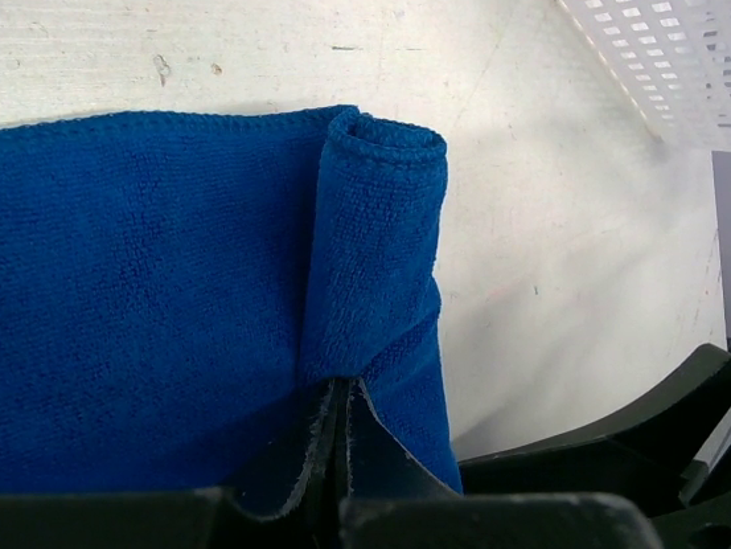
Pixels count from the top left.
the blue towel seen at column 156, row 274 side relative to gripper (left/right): left
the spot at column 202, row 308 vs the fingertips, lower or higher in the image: higher
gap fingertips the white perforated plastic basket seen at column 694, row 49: 23.5 cm
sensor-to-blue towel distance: 12.1 cm
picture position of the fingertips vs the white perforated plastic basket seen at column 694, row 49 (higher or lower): lower
